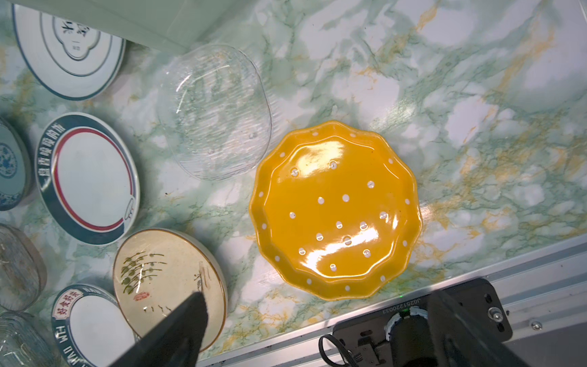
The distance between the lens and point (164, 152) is 13.1 inches.
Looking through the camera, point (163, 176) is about 13.4 inches away.
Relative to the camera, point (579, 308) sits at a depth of 8.5 inches.
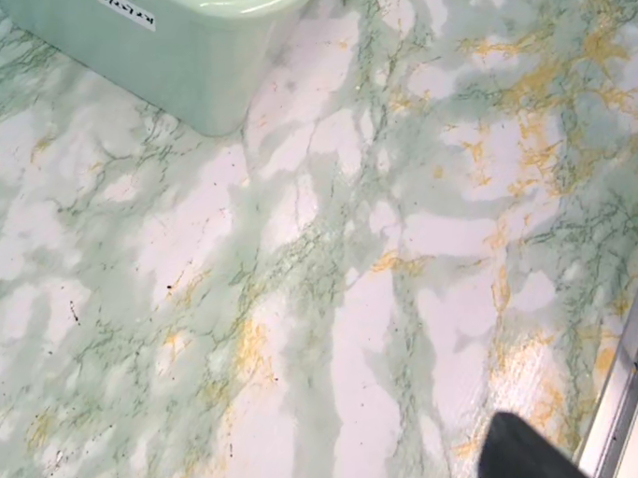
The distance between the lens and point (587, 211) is 18.5 inches.
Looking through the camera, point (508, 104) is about 19.0 inches away.
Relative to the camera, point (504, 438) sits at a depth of 4.2 inches.
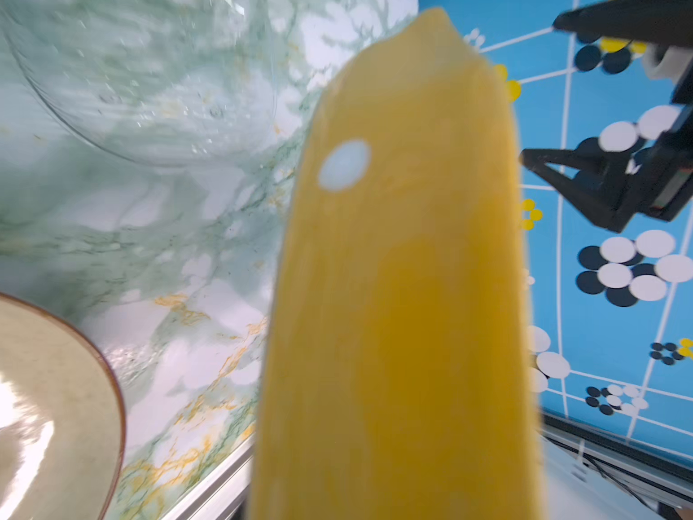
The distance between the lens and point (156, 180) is 7.2 inches.
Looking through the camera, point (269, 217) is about 9.9 inches away.
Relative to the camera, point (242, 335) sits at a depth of 9.7 inches.
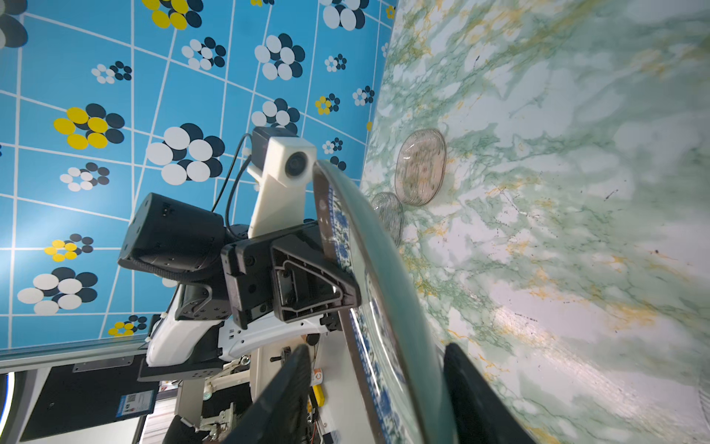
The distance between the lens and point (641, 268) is 9.3 inches.
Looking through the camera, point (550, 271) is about 11.8 inches away.
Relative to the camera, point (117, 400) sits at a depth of 24.6 inches.
